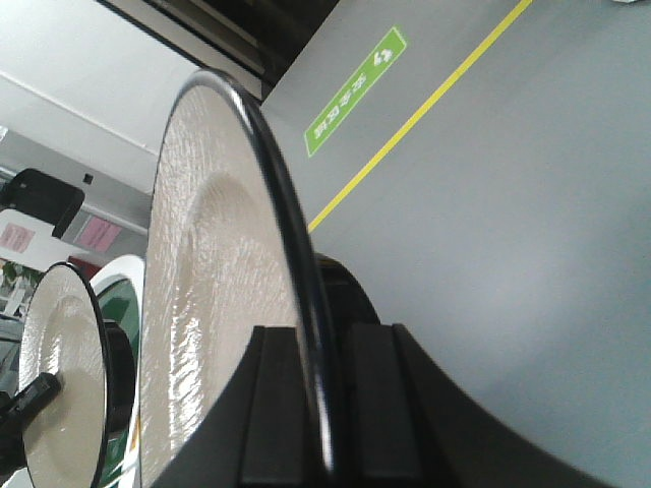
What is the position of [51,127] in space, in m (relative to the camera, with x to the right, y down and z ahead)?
(-4.516, -1.663, 8.278)

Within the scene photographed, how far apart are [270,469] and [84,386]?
4.213ft

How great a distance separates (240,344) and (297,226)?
0.352ft

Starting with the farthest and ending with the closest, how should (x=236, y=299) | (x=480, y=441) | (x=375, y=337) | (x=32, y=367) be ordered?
(x=32, y=367), (x=236, y=299), (x=375, y=337), (x=480, y=441)

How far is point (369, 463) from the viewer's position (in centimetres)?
7.5

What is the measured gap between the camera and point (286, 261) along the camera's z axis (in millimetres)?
99

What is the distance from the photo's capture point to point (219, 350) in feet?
0.700

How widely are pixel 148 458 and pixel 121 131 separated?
357.35 inches

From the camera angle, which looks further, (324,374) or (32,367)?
(32,367)

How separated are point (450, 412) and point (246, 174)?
0.373ft

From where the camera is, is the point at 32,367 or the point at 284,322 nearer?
the point at 284,322

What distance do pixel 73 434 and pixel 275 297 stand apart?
125.5 centimetres

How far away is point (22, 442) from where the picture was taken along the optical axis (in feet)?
4.463

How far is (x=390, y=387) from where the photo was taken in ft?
0.298

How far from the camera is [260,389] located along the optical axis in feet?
0.293

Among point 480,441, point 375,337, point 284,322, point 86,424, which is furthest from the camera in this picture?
point 86,424

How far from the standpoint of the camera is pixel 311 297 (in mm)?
93

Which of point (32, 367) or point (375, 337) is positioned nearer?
point (375, 337)

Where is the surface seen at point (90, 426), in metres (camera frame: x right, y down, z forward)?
(-0.527, 0.439, 1.124)

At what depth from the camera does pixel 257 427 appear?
0.081 m

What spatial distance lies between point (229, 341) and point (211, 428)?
4.98 inches

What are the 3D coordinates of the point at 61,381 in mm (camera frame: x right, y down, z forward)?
(-673, 387, 1281)

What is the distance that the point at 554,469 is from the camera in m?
0.064
